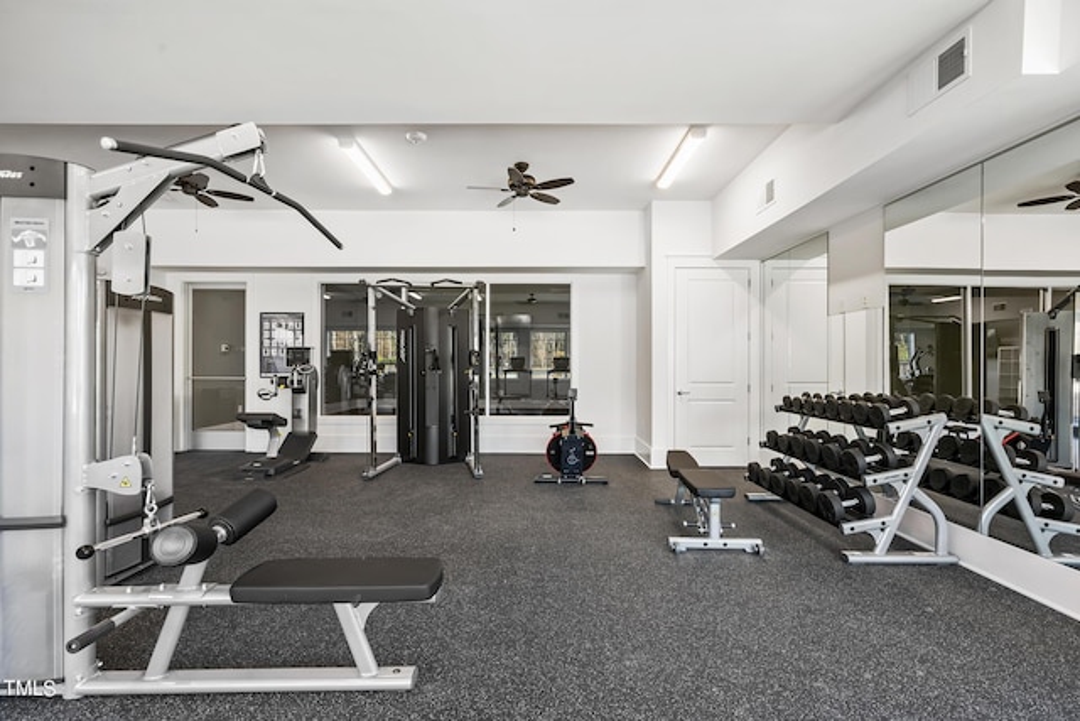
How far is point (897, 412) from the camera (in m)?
3.140
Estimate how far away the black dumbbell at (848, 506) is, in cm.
310.3
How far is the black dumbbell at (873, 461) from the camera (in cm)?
316.2
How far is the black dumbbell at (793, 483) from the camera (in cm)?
356.6
